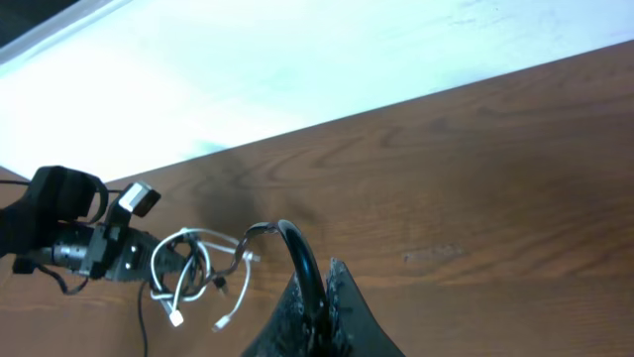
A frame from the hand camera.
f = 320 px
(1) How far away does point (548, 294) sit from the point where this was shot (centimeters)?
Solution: 36.9 cm.
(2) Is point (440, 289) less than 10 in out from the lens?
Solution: No.
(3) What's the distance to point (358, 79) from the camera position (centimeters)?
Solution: 59.1 cm.
